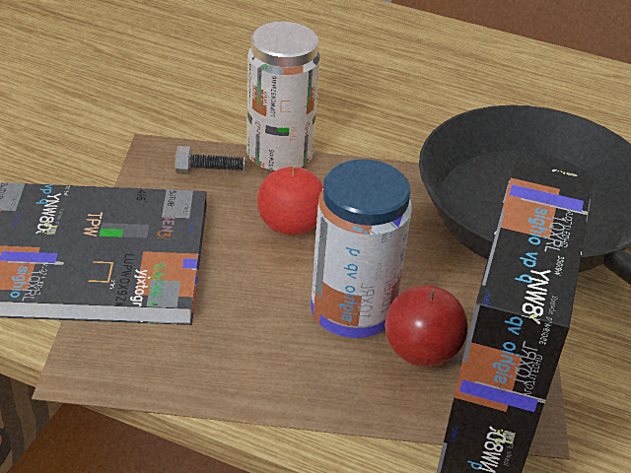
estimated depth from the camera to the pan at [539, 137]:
108.5 cm
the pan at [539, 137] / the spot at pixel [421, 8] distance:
221.0 cm
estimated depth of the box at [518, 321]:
62.8 cm
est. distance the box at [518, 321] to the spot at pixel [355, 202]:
20.1 cm
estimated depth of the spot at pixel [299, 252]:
95.4 cm
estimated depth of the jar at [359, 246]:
79.9 cm
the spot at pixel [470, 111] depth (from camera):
106.7 cm
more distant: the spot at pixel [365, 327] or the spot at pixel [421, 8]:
the spot at pixel [421, 8]
